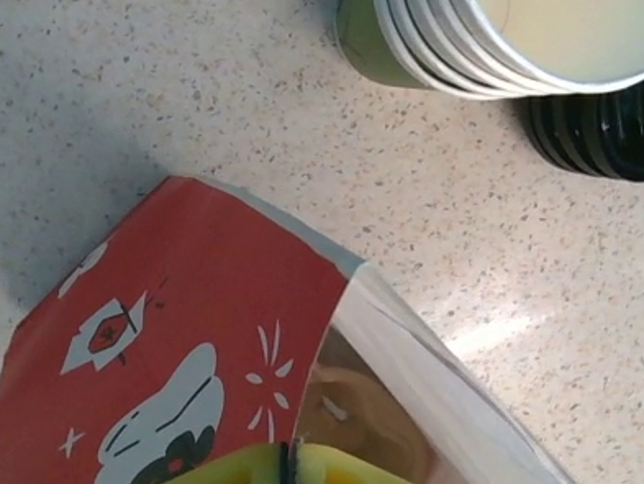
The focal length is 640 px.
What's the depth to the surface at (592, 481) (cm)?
about 43.1 cm
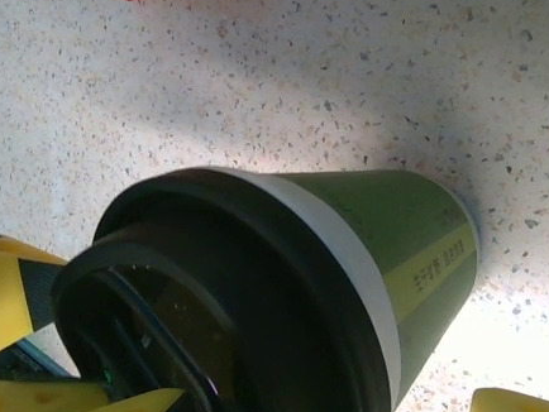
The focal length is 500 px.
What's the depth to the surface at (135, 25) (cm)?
about 29.1 cm
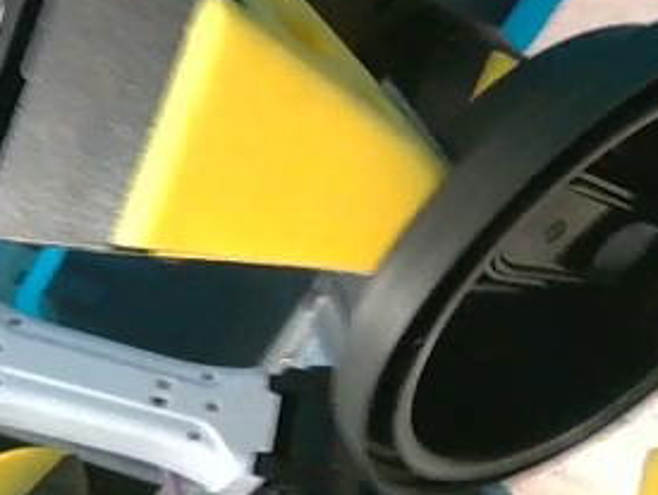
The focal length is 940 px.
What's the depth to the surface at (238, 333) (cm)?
about 91.8 cm
